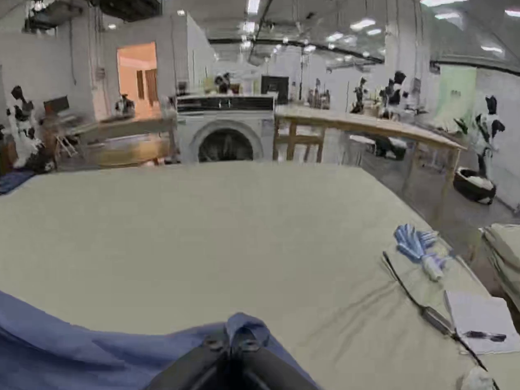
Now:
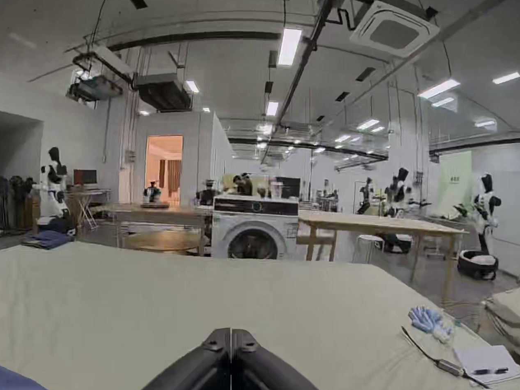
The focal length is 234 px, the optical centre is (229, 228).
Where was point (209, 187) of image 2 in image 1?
[181, 90]
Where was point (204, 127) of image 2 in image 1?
[177, 31]
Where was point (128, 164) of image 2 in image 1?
[99, 82]
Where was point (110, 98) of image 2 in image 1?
[70, 20]
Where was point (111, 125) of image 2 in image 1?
[76, 46]
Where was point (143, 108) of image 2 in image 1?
[108, 21]
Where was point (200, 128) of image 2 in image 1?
[174, 33]
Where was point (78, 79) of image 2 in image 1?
[32, 12]
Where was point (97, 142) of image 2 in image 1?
[63, 68]
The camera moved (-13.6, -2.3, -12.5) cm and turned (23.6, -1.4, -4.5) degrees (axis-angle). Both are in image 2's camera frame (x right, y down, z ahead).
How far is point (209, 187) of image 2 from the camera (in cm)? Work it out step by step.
Match in image 1: (181, 90)
Lens distortion: too large to triangulate
Estimated depth ≈ 301.5 cm
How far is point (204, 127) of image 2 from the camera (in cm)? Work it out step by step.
Match in image 1: (177, 31)
Lens distortion: too large to triangulate
Estimated depth ≈ 615.8 cm
